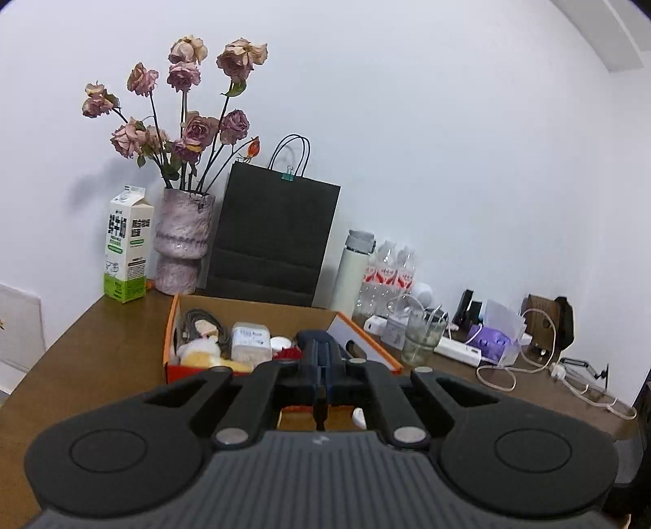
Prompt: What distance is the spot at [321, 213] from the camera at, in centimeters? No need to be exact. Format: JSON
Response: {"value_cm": 67}

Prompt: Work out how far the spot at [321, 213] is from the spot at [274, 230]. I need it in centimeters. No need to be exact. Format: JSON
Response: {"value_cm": 11}

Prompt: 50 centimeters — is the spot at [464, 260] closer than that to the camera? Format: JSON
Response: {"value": false}

